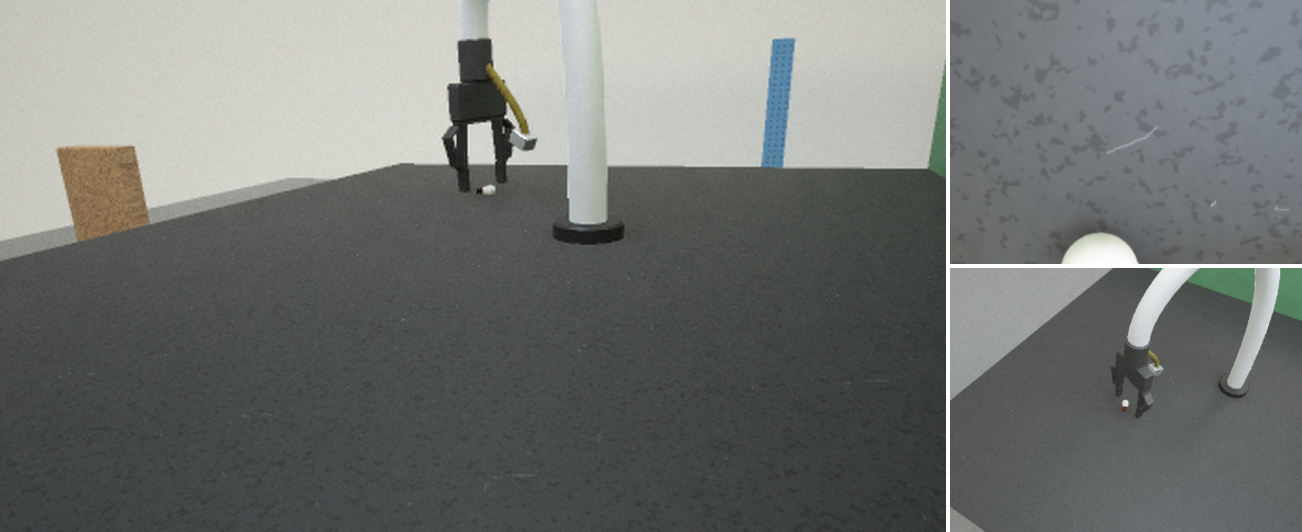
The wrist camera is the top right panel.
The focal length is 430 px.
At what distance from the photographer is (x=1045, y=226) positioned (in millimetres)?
116

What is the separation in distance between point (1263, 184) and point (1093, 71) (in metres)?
0.051

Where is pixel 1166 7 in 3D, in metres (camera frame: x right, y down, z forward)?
(0.009, -0.026, 0.088)

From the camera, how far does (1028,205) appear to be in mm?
113

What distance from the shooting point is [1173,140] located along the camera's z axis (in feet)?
0.336

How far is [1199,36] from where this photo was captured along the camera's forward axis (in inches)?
3.56

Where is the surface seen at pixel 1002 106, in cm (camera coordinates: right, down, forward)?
(-2.9, -0.6, 9.9)

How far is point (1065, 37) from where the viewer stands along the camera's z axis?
3.59 inches

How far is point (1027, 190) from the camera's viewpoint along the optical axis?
11.1cm

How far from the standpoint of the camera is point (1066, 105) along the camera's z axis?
0.099 m

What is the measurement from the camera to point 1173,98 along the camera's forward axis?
0.097m

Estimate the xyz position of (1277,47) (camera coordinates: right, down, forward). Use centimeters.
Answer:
(3.3, -1.8, 9.1)

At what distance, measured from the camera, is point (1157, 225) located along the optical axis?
0.377ft
